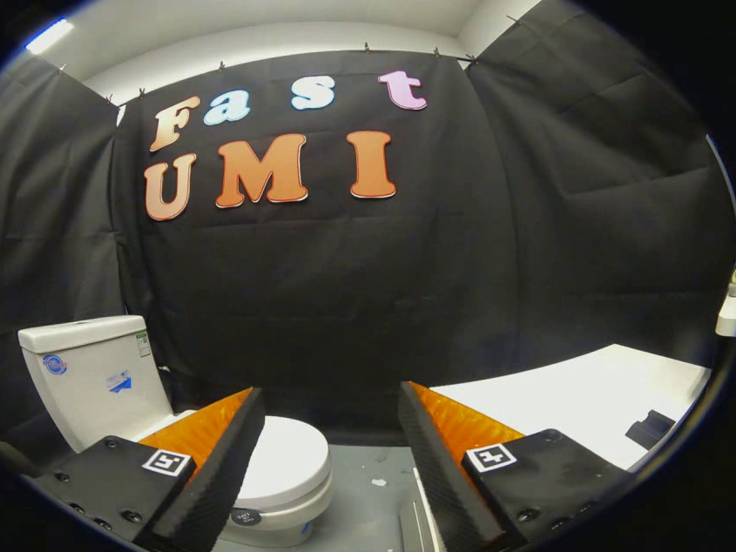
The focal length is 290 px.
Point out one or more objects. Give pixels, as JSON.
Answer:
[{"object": "grey floor", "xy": [368, 501]}]

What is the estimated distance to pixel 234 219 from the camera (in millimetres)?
1107

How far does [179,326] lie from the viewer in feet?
3.825

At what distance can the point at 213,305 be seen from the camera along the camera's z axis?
1.139 metres

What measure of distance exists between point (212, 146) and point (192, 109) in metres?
0.411

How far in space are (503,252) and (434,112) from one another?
78.2cm

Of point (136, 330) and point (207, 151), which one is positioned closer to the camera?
point (136, 330)

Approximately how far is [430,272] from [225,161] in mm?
1071

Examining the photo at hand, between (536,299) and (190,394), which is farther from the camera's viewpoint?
(190,394)

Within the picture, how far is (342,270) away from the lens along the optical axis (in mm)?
1113

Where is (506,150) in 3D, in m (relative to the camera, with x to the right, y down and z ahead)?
(0.644, -0.642, 1.062)

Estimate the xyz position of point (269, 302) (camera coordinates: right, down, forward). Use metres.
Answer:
(-0.404, 0.127, 1.124)

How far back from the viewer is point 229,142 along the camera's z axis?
1.091 meters

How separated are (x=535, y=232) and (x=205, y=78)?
2010mm

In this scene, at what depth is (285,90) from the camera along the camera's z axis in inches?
42.65

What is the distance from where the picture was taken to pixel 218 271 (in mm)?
1126

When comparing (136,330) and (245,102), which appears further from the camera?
(245,102)

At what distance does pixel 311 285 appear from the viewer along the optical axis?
1116 mm
